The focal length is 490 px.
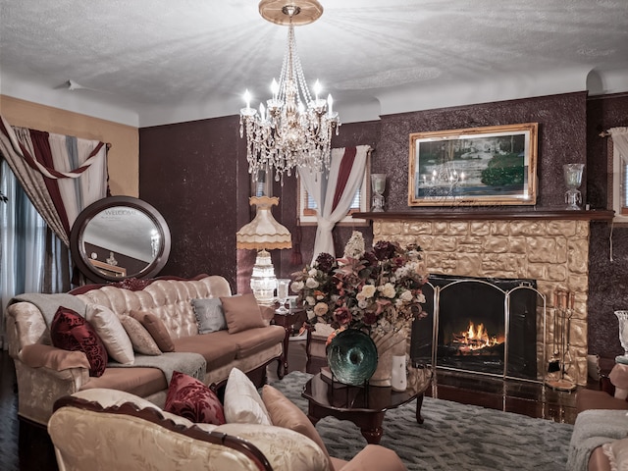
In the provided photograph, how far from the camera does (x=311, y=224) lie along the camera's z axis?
633 centimetres

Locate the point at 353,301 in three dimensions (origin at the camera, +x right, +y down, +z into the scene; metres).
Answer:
(0.22, 0.37, 2.75)

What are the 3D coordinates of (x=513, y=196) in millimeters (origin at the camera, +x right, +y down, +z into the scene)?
(1932, -375, 4711)

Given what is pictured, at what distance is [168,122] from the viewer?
20.3ft

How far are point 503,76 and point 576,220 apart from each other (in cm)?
151

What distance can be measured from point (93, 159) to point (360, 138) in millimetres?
3144

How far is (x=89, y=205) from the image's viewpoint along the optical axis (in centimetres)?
521

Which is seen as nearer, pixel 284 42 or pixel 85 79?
pixel 284 42

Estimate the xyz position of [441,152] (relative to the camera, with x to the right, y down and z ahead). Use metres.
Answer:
(1.32, -0.86, 5.05)

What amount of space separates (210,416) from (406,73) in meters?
3.97

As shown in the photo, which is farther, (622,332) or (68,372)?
(622,332)

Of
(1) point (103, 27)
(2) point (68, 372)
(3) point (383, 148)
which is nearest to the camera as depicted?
(2) point (68, 372)

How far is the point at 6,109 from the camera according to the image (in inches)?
195

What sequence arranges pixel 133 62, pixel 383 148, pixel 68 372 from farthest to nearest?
pixel 383 148, pixel 133 62, pixel 68 372

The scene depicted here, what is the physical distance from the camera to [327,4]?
3221mm

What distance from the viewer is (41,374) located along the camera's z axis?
9.99ft

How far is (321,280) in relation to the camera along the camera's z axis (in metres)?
2.80

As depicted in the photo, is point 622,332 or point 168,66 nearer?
point 622,332

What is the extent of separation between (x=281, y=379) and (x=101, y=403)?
10.4 feet

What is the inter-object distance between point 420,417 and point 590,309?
2406 mm

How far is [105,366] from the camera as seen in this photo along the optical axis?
3098 millimetres

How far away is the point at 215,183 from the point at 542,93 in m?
3.65

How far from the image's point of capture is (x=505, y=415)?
362 cm
